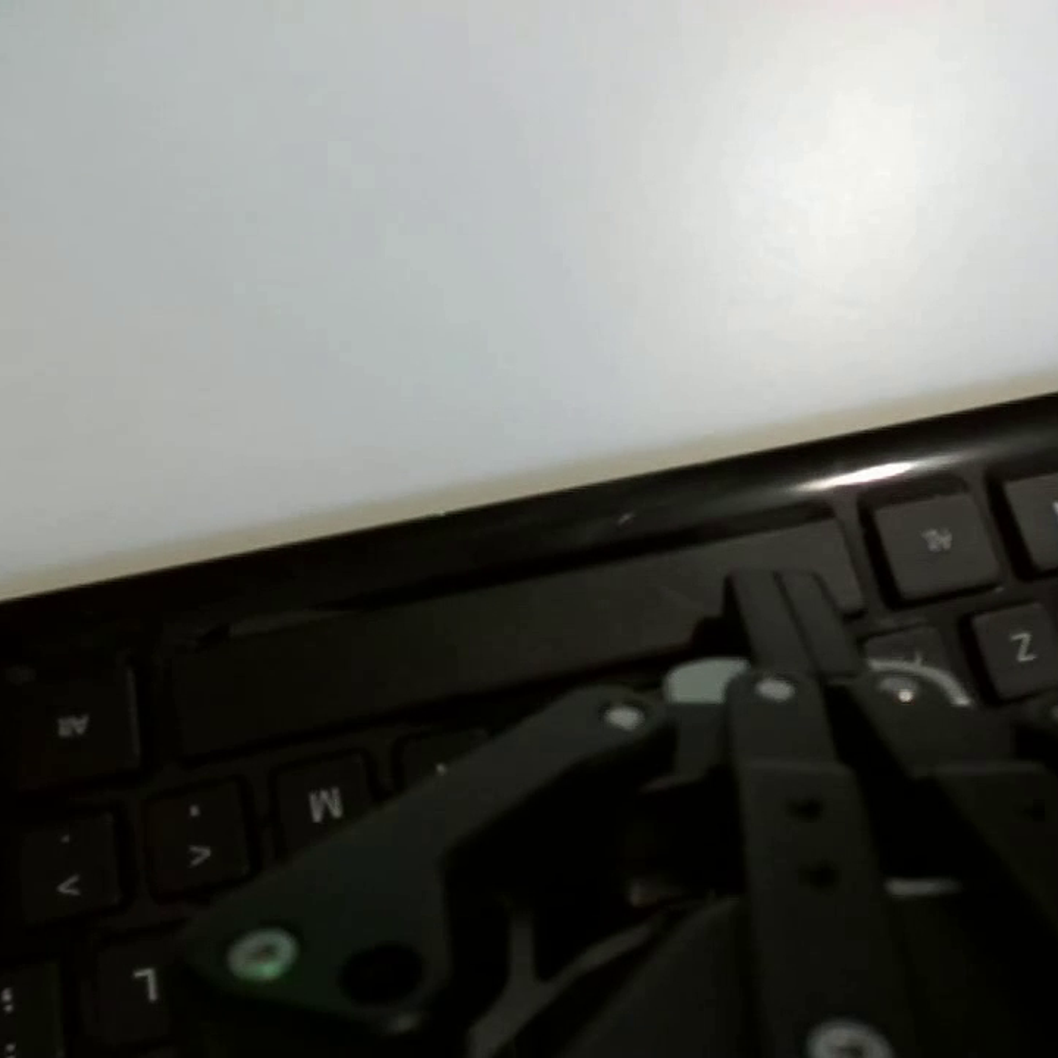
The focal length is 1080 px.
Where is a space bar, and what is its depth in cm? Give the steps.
Position in the image: (324, 673)
Edge pixels: (175, 706), (850, 562)
Size in the image = sqrt((850 - 175)**2 + (706 - 562)**2) = 690 px
Actual size ~ 11.0 cm
Depth = focal length * actual size / size in the image = 1080 * 11.0 / 690 = 17.2 cm
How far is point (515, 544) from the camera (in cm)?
18.0
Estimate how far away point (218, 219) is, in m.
0.207
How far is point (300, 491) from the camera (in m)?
0.194
